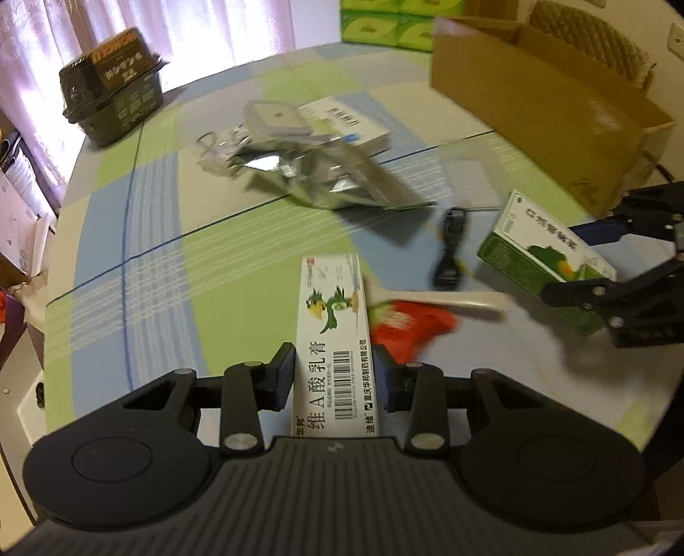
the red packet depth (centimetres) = 20.4
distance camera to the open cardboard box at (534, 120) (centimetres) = 28.7
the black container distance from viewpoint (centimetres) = 33.0
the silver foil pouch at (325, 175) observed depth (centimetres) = 26.1
